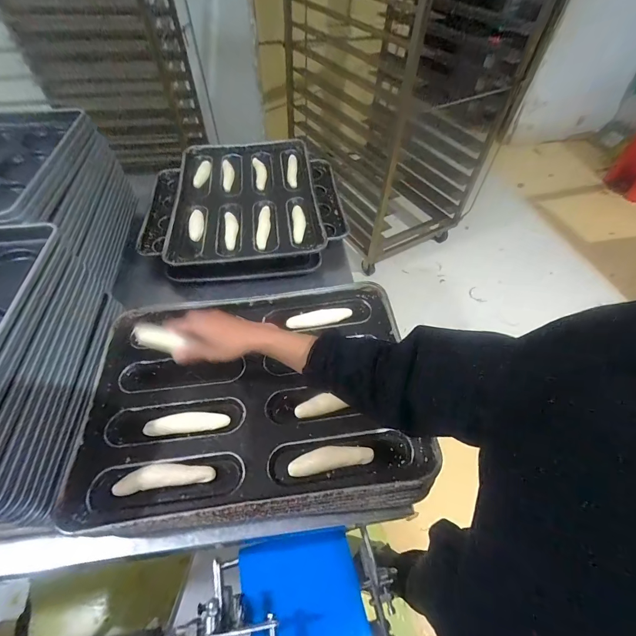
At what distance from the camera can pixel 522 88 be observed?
163.7 cm

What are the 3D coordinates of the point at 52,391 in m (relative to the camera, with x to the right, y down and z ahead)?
(-0.379, 0.105, 0.473)

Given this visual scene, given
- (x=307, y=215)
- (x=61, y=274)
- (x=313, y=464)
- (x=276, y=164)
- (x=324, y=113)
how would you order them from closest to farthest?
(x=313, y=464)
(x=61, y=274)
(x=307, y=215)
(x=276, y=164)
(x=324, y=113)

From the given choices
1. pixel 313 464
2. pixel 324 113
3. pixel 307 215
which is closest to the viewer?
pixel 313 464

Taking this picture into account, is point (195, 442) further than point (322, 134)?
No

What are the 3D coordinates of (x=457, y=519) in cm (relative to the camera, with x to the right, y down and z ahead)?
(23.4, 33.8, 55.6)

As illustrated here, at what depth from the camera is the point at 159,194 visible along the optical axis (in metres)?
1.000

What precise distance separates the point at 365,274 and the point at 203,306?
1.623 meters

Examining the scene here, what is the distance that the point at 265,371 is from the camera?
22.89 inches

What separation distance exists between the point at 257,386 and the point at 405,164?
2236 millimetres

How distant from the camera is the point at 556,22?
1396 millimetres

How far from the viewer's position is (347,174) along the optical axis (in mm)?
2122

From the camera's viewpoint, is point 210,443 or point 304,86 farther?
point 304,86

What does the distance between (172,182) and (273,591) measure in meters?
1.128

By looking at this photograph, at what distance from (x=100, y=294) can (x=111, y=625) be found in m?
1.223

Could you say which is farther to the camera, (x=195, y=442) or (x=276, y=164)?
(x=276, y=164)

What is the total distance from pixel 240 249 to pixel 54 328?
0.422m

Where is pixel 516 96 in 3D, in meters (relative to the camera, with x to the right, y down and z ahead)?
(0.983, -1.100, 1.640)

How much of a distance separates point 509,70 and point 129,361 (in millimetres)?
1770

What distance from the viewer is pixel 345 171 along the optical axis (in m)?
2.162

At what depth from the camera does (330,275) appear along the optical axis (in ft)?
2.991

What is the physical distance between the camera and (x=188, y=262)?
2.553 feet

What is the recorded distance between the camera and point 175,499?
46.5 cm
